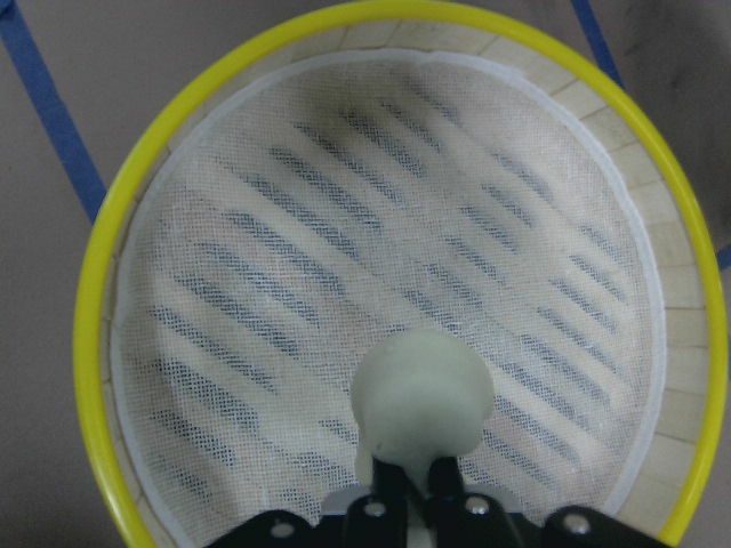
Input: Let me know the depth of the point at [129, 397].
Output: 178 mm
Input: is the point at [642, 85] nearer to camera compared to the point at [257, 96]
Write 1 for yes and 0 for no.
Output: 0
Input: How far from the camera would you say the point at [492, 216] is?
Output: 229 mm
